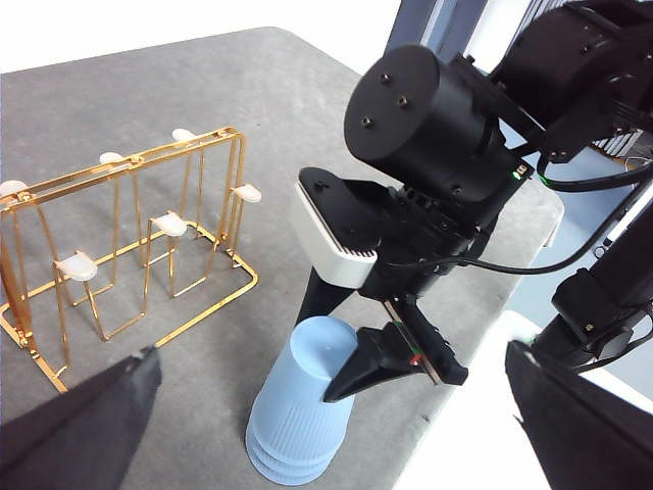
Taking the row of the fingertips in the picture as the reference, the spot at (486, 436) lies below it.
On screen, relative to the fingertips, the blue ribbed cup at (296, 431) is lower.
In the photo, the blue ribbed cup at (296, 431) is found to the left of the gripper.
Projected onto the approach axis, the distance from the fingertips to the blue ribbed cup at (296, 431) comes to 17.9 cm.
